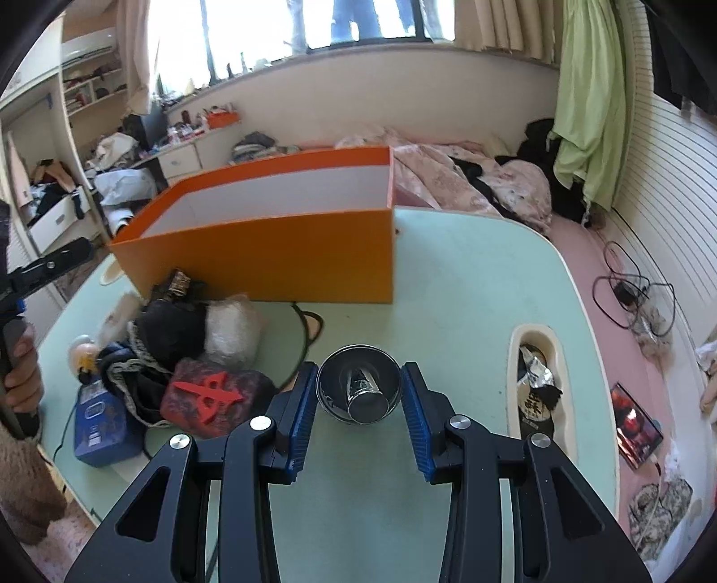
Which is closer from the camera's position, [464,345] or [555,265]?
[464,345]

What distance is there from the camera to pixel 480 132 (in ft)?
3.411

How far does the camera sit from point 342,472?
0.343 ft

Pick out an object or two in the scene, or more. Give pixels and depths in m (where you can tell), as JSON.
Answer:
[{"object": "blue box", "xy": [98, 422]}, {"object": "pale green table", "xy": [448, 278], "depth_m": 0.188}, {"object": "red emblem", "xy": [210, 390], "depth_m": 0.108}, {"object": "open orange box", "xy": [268, 255], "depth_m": 0.154}, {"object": "round metal tin", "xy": [358, 385], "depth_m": 0.105}, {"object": "white fluffy ball", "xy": [233, 327], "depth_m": 0.138}]

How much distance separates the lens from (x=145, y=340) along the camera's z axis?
4.70 inches

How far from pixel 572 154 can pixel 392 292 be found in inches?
35.59

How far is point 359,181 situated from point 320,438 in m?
0.208

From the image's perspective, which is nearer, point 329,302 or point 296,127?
point 329,302

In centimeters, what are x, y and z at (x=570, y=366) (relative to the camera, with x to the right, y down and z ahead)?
(12.7, 3.9, 12.4)

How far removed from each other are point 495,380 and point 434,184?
1.871 feet

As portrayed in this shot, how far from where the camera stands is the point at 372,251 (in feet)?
0.481

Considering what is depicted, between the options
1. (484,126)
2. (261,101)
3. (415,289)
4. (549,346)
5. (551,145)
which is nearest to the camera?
(549,346)

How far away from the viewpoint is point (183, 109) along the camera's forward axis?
4.242 ft

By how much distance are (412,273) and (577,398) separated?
0.140 m

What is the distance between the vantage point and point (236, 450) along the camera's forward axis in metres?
0.063

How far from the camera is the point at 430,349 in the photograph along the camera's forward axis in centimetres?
14.8

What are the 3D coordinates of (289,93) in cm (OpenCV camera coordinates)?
(-36.1, -112.8, 115.5)

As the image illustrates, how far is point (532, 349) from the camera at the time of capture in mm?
143
